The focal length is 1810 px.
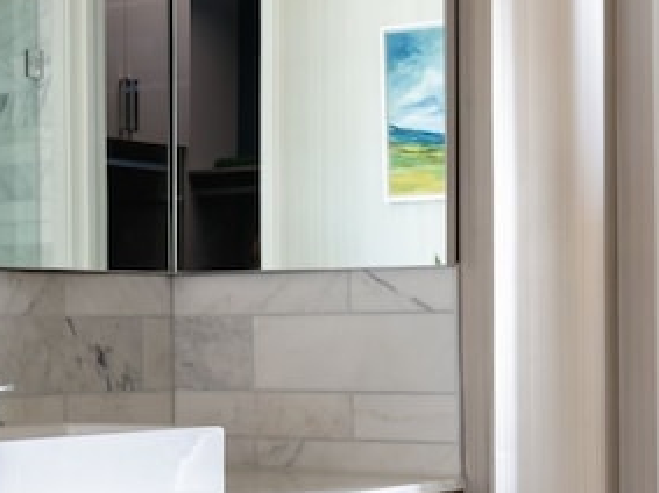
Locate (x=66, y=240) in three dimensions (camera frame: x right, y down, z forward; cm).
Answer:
(-41, -1, 282)

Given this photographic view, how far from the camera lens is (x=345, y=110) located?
2.89 m

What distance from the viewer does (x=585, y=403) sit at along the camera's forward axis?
2.88 metres

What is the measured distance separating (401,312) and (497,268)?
170mm

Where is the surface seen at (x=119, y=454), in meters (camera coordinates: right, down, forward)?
(-0.25, 0.25, 2.18)

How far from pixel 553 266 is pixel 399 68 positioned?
389 millimetres

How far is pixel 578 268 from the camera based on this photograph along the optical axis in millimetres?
2882

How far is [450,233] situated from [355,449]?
1.23 ft

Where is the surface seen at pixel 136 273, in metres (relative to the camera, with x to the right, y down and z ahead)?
(-0.32, 0.04, 2.97)

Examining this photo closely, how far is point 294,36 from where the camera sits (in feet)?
9.68

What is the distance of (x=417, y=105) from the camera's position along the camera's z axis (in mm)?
2791

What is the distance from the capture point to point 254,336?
2.95 metres

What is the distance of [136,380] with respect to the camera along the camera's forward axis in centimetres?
298

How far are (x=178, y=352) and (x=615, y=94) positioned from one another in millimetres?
849

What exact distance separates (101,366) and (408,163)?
60 cm

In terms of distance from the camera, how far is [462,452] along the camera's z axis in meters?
2.72

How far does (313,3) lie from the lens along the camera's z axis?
2.93m

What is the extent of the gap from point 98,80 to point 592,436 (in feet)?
3.20
